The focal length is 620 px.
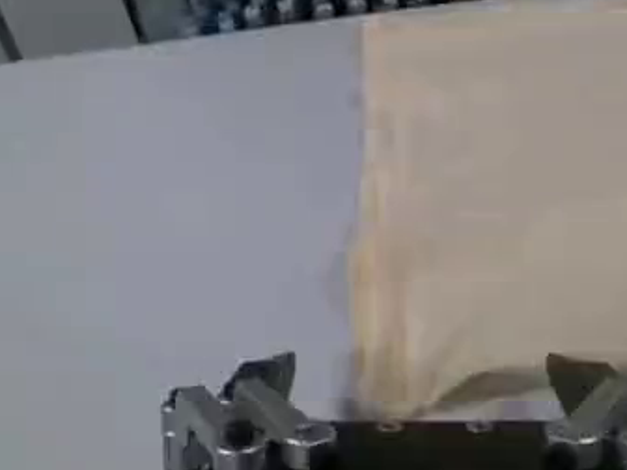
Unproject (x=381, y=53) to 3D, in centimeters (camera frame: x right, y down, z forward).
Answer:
(5.8, -15.4, 51.3)

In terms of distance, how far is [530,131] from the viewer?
372 mm

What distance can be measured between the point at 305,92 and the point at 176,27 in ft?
3.361

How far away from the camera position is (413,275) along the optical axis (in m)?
0.290

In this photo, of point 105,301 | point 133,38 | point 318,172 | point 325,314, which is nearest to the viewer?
point 325,314

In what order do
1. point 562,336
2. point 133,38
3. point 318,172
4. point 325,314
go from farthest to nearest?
point 133,38
point 318,172
point 325,314
point 562,336

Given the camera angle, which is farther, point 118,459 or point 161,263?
point 161,263

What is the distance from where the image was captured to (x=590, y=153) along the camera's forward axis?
341 mm

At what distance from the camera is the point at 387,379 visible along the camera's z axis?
24.4 cm

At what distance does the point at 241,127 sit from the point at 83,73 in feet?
0.751

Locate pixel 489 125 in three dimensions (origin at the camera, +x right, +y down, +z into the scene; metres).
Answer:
(0.115, -0.071, 0.387)

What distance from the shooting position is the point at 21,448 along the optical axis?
10.11 inches

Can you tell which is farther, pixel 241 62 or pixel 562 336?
pixel 241 62

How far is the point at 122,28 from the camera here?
197.3 cm

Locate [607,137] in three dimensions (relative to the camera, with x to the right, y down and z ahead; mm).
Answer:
(178, -59, 352)

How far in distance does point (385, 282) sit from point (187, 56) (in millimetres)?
377

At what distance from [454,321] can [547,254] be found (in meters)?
0.061

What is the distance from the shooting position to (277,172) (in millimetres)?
390

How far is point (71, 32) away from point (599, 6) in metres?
1.819

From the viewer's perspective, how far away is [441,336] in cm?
25.4

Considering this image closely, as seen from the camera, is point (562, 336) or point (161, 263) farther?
point (161, 263)

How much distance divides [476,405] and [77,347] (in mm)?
182

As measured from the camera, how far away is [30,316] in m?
0.321
